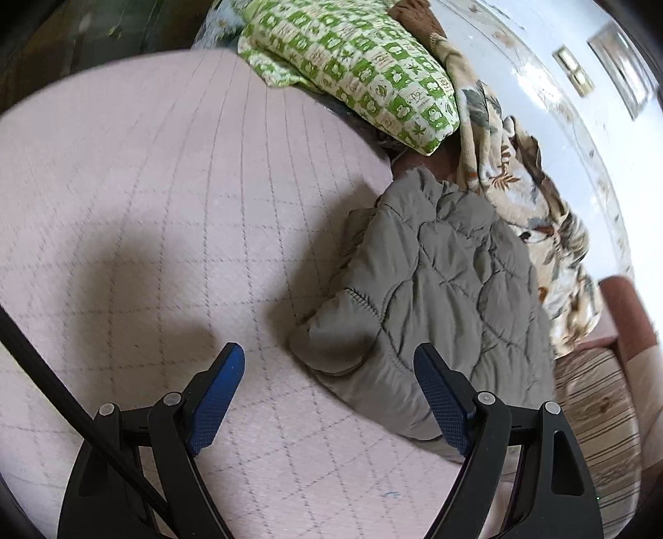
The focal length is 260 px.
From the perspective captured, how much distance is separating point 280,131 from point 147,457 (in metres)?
0.39

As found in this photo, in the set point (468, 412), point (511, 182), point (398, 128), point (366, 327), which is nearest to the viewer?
point (468, 412)

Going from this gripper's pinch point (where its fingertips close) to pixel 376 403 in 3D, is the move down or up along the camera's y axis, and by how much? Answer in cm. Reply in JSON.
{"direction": "down", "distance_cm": 4.6}

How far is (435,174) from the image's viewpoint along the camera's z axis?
47.3 cm

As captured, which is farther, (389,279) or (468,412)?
(389,279)

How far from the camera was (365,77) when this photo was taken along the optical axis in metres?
0.34

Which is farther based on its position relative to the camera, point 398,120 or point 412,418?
point 398,120

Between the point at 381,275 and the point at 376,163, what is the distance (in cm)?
38.2

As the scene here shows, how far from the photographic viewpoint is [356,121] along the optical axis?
0.47 metres

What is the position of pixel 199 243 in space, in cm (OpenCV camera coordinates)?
(-9.6, -2.4, 16.9)

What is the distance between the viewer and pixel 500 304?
0.703 ft

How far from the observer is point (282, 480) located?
0.12 m

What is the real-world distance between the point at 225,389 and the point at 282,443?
0.08 metres

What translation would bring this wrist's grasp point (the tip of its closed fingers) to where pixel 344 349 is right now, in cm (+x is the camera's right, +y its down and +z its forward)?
(0.8, 0.6, 0.7)

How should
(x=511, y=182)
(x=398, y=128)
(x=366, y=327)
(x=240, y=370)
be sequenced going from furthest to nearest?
(x=511, y=182)
(x=398, y=128)
(x=366, y=327)
(x=240, y=370)

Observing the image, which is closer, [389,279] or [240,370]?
[240,370]

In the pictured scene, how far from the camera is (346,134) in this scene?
0.43 m

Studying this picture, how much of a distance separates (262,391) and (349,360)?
60 millimetres

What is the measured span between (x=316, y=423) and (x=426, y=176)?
29.7cm

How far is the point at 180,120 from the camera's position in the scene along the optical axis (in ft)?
0.71

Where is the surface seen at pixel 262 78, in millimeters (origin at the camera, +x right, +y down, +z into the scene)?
(-132, -385, 372)

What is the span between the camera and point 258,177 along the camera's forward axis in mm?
243

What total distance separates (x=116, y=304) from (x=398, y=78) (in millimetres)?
479

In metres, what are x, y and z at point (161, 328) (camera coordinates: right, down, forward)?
(-0.100, 0.031, 0.126)

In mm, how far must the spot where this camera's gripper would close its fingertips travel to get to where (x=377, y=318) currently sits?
31

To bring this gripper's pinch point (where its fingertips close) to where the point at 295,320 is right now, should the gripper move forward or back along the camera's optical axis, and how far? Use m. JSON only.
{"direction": "forward", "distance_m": 0.058}

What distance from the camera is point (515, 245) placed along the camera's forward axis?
26.8cm
